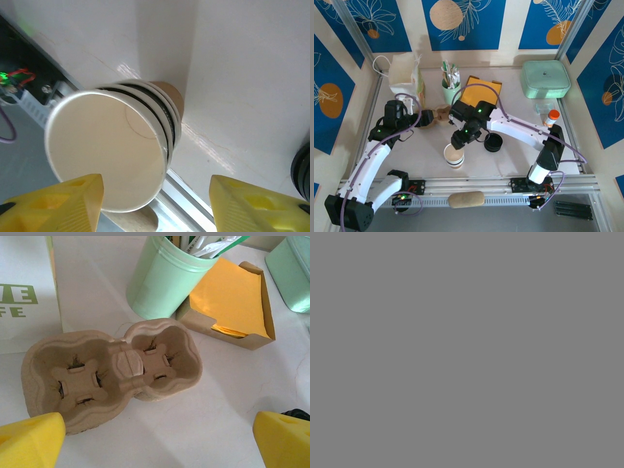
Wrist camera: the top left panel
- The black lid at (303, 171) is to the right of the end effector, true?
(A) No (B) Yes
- B
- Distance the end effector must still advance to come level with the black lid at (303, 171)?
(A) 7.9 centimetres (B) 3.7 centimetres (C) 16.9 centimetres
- A
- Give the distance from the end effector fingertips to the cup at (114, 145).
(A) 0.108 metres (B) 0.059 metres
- A
